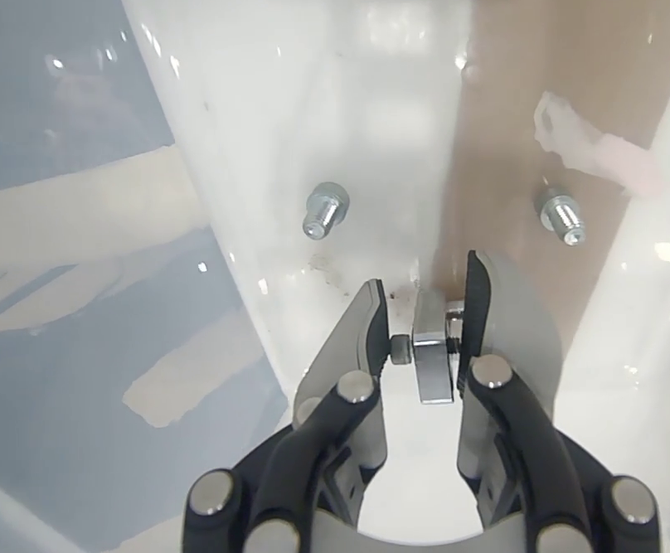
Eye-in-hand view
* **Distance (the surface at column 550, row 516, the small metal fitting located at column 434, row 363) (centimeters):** 6.2
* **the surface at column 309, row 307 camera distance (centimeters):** 16.0
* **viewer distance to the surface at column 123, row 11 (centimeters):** 10.6
